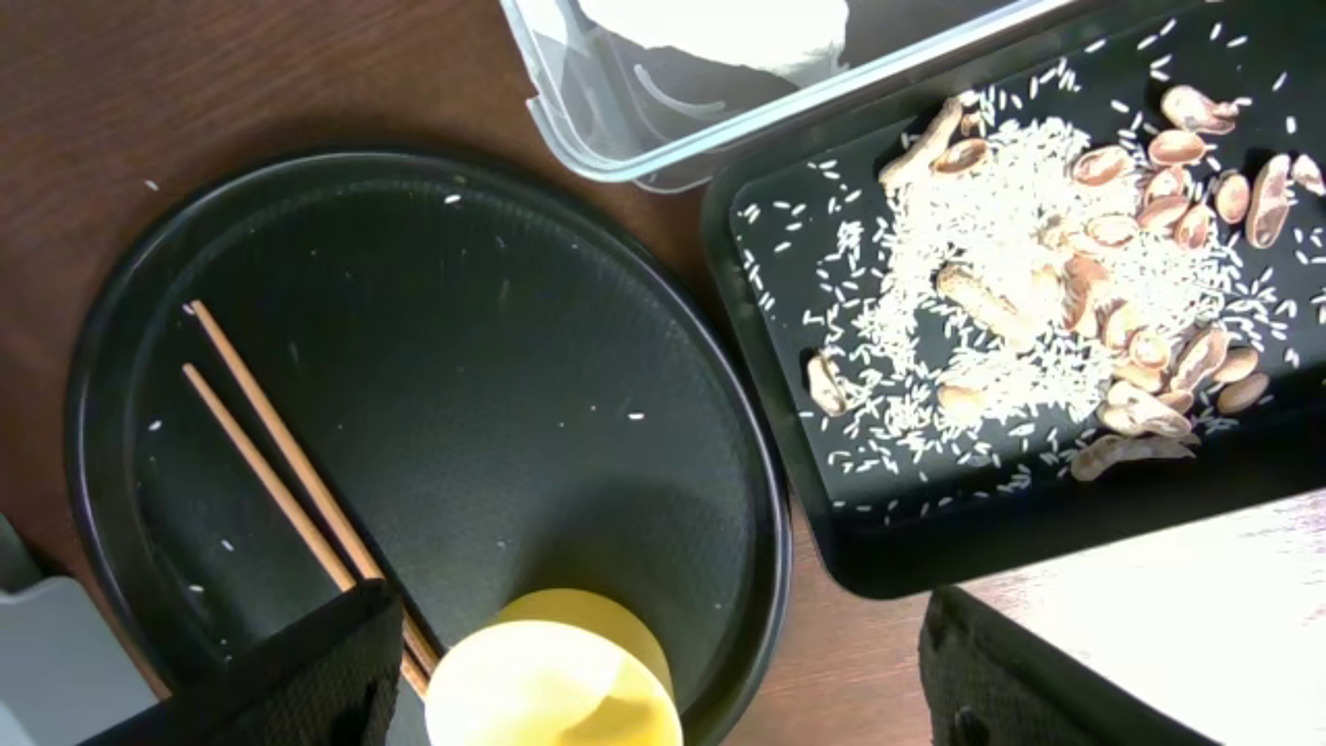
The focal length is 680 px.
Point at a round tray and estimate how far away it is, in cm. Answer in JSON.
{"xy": [521, 311], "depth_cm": 30.1}
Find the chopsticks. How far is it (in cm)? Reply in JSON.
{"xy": [299, 463], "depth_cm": 33.7}
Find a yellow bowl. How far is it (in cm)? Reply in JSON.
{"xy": [550, 674], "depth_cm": 35.0}
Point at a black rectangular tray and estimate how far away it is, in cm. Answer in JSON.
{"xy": [829, 498], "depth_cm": 30.7}
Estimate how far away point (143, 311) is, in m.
0.32
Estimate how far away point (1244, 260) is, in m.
0.26
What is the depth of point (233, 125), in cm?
30.2
